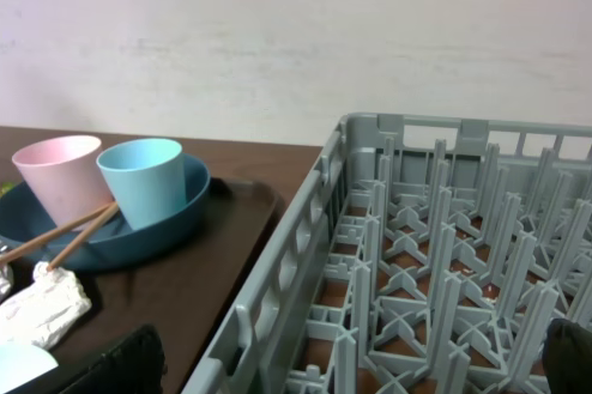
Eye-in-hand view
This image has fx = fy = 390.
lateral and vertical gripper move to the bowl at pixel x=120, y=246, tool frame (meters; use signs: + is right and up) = [-0.197, -0.094]
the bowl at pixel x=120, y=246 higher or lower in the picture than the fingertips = higher
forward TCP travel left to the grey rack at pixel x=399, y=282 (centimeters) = 20.7
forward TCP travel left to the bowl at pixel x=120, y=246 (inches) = 8.7
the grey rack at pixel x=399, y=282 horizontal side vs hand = right
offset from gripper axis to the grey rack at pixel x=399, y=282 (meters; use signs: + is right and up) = [0.046, -0.120]
